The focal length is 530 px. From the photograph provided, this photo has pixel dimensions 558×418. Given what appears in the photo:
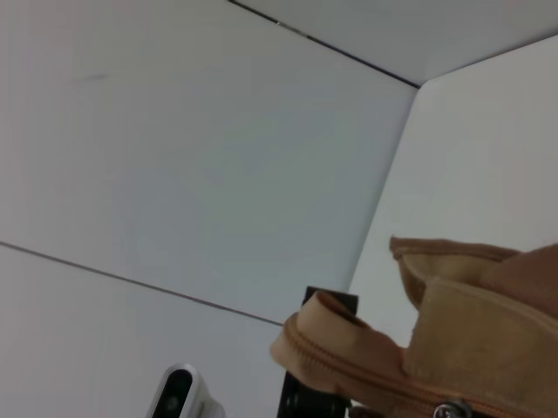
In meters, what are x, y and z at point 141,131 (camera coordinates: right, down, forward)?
(-0.188, -0.104, 0.697)

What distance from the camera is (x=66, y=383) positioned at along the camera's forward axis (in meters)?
0.691

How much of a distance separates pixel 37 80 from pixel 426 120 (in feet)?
1.668

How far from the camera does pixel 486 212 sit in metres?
0.542

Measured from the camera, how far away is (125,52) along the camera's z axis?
2.251 feet

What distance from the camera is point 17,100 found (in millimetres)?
658

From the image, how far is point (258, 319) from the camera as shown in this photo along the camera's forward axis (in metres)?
0.753

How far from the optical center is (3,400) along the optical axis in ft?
2.209

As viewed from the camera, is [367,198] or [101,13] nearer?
[101,13]

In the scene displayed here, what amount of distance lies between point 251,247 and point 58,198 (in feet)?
0.848

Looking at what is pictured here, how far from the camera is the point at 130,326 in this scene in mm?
707

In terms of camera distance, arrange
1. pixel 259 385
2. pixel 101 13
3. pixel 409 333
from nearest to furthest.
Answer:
pixel 409 333, pixel 101 13, pixel 259 385

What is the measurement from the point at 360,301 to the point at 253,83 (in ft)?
1.105

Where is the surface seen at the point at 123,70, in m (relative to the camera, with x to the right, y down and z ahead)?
(-0.208, -0.180, 0.687)

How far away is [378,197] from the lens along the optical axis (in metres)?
0.788

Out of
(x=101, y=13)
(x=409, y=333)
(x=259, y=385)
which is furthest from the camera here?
(x=259, y=385)

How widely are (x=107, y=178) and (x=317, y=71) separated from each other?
32.4 cm

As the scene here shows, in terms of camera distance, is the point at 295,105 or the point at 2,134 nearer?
the point at 2,134

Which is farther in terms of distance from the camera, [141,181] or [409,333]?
[141,181]

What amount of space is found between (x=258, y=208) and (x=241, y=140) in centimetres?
9.8

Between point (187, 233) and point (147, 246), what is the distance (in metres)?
0.054

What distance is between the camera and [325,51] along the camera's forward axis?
2.473ft

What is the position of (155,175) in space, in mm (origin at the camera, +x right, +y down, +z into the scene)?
(-172, -46, 704)
